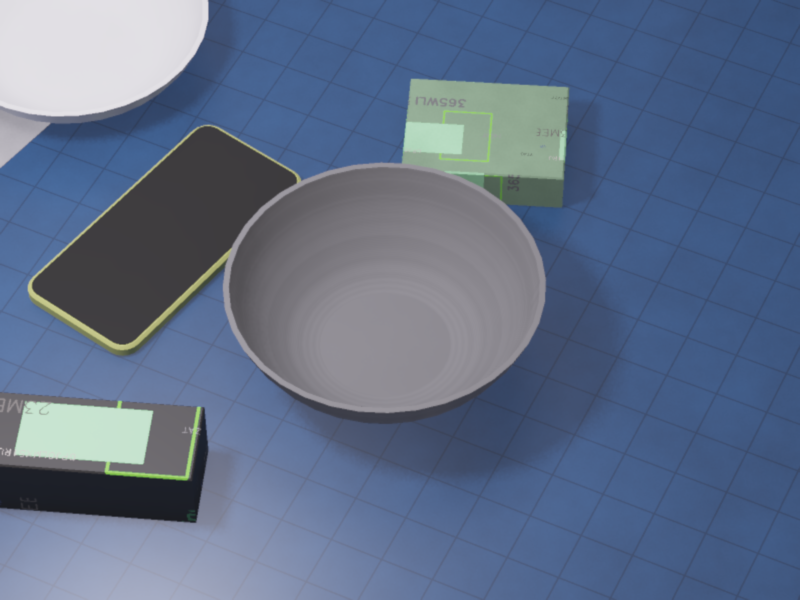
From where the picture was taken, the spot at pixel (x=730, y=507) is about 5 ft away.
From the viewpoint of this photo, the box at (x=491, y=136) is 5 ft away.
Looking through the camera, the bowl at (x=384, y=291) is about 5 ft away.
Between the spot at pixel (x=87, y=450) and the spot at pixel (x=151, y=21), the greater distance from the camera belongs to the spot at pixel (x=151, y=21).
